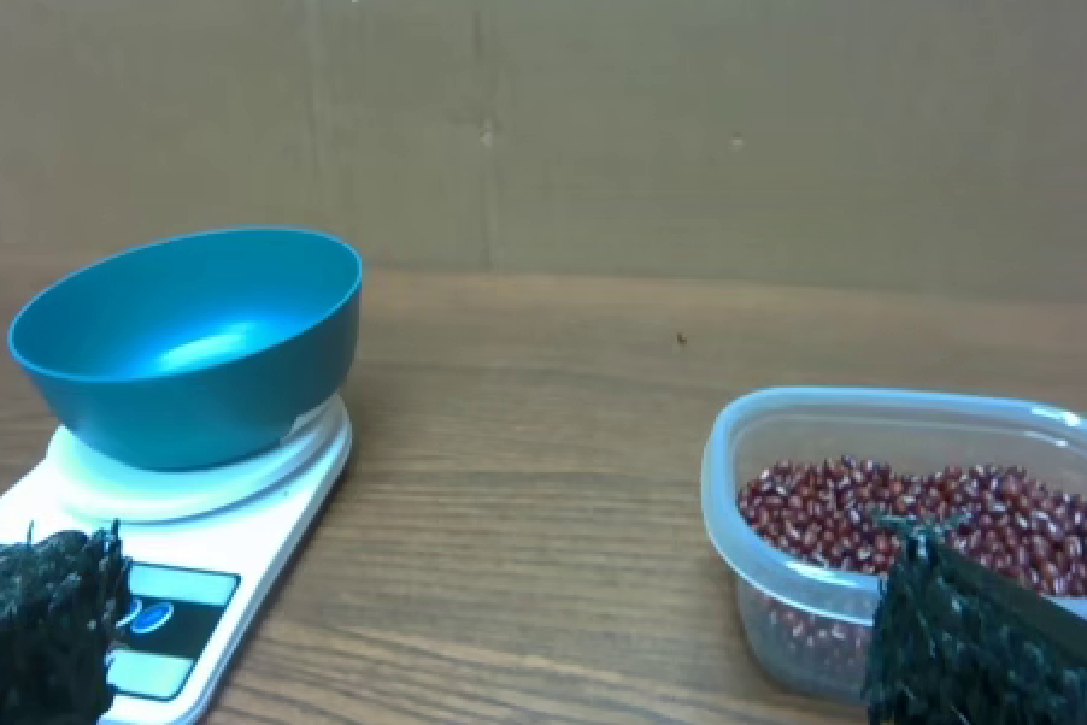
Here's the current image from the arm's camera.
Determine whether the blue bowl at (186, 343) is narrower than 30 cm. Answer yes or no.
Yes
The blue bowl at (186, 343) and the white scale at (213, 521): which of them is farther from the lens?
The blue bowl is the farther one.
